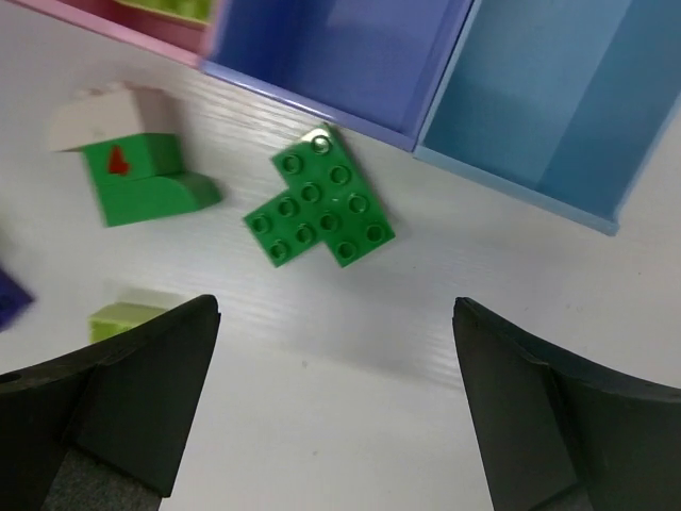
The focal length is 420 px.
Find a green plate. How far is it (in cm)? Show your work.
Location: (320, 211)
Endpoints: (278, 154), (345, 266)
Size in pixels = sqrt((345 - 278)**2 + (266 - 154)**2) = 131 px
Actual size ~ 6.2 cm
Depth = focal length * actual size / size in pixels = 420 * 6.2 / 131 = 19.9 cm
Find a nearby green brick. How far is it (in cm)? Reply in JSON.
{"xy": [144, 171], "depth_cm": 18.8}
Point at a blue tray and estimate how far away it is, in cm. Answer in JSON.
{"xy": [320, 54], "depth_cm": 19.7}
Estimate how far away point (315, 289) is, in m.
0.231
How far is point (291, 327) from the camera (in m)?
0.238
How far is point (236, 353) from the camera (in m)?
0.244
